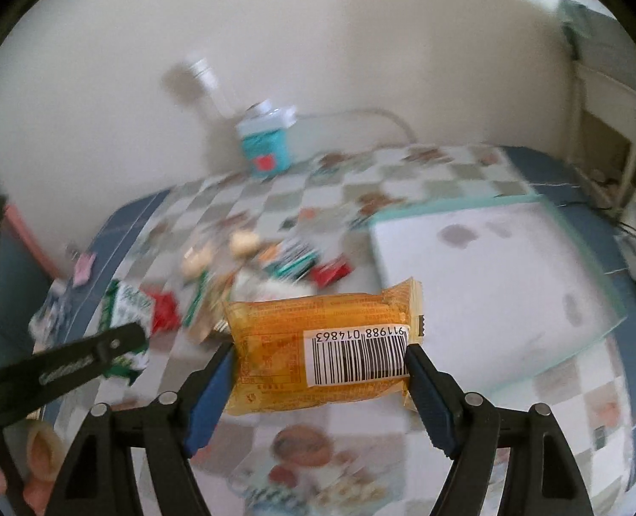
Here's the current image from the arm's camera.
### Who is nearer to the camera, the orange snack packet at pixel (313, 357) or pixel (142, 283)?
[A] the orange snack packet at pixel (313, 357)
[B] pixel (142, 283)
A

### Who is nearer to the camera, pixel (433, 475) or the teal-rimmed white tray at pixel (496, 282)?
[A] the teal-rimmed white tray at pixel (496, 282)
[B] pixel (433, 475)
B

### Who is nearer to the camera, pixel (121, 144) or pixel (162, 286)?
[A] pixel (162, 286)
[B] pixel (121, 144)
A

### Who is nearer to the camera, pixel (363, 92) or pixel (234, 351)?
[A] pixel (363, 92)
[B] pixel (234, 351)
B

